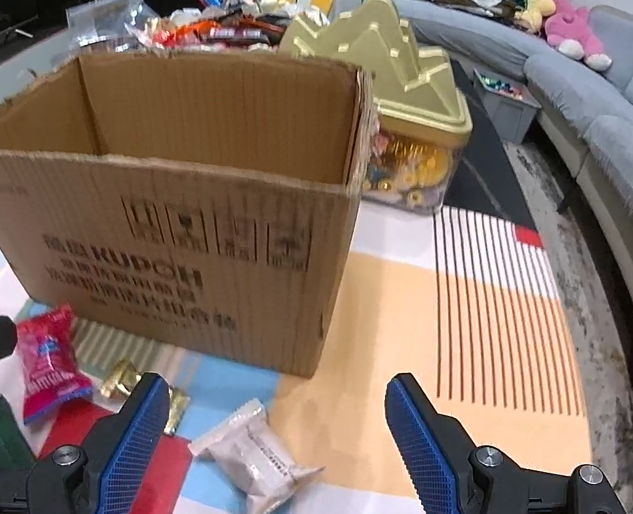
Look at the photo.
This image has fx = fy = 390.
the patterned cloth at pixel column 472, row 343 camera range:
0.277 m
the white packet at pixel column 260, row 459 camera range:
0.176 m
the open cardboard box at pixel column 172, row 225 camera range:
0.154 m
